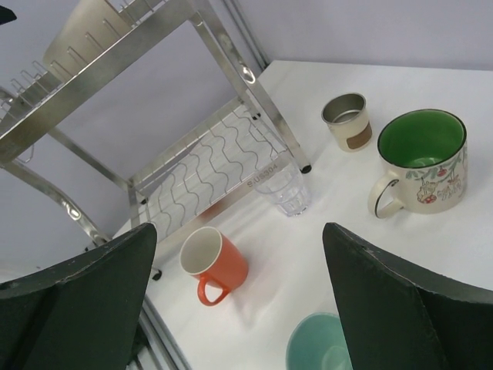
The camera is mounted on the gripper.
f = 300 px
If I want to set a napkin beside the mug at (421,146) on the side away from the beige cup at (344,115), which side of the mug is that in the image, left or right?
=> right
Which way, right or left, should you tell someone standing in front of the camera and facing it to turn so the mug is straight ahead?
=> left
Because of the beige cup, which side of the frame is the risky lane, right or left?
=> right
